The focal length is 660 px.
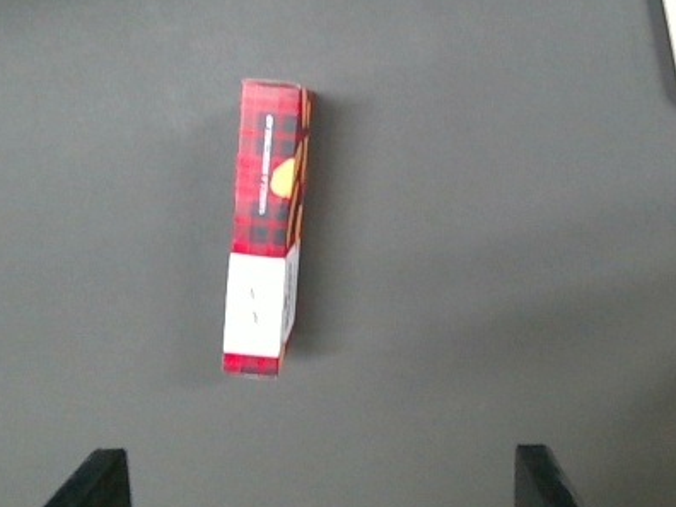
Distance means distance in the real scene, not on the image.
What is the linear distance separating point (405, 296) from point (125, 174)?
0.260 meters

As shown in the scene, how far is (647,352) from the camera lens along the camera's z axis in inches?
22.67

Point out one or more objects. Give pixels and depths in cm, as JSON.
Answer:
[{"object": "box", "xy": [267, 226], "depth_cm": 47.2}]

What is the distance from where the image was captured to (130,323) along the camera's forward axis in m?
0.593

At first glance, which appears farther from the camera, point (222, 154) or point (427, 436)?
point (427, 436)

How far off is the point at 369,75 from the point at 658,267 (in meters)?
0.297

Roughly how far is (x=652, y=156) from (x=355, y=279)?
0.889 ft

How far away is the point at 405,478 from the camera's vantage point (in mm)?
611

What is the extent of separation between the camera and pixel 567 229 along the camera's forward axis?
557 millimetres

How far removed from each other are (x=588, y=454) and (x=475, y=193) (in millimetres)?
264

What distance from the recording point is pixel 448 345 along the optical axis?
583 mm

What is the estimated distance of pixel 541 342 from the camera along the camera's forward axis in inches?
22.77

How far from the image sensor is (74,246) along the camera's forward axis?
580 mm

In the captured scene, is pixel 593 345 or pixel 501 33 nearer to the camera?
pixel 501 33

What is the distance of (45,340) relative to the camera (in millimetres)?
599

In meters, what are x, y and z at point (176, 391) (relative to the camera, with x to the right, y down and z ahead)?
(-0.144, 0.124, 0.604)

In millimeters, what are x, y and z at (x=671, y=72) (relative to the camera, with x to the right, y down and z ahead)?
(274, -148, 526)

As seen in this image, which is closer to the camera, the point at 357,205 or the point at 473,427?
the point at 357,205
